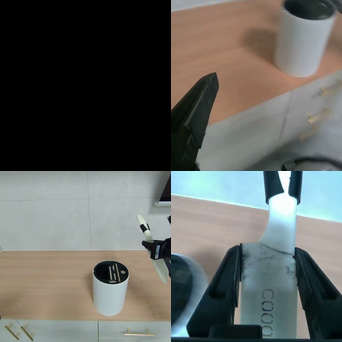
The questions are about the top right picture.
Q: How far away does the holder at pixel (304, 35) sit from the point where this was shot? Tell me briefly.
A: I'd say 17.6 in.
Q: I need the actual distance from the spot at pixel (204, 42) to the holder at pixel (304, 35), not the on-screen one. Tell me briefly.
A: Looks like 15.2 in.
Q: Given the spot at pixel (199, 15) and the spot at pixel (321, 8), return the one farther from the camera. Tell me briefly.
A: I'd go with the spot at pixel (199, 15).
